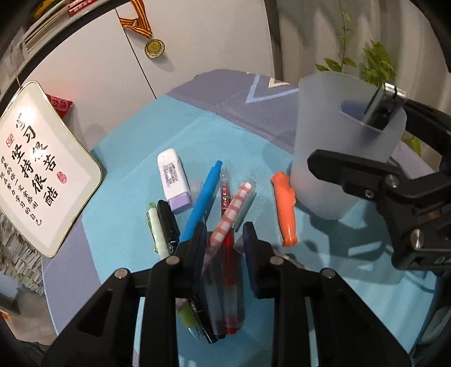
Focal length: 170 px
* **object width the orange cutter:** 0.015m
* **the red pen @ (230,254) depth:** 0.122m
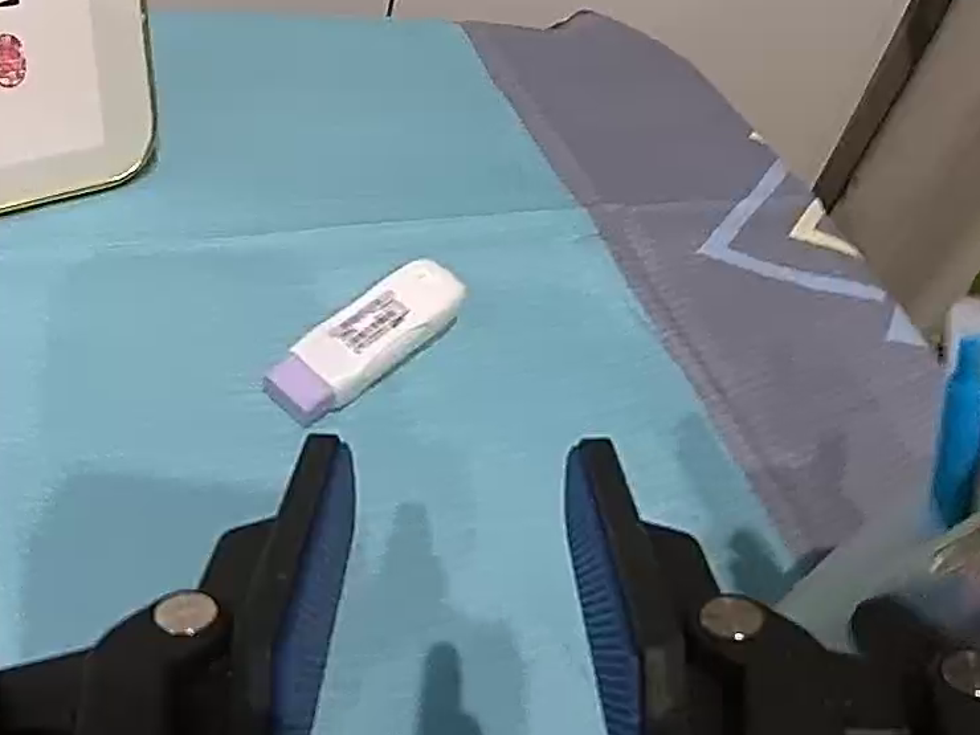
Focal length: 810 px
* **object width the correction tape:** 0.027m
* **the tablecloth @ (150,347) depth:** 0.255m
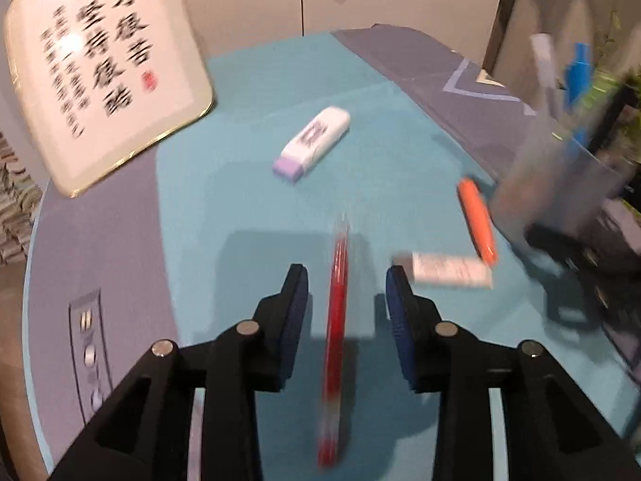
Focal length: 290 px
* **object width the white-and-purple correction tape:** 0.027m
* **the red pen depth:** 0.147m
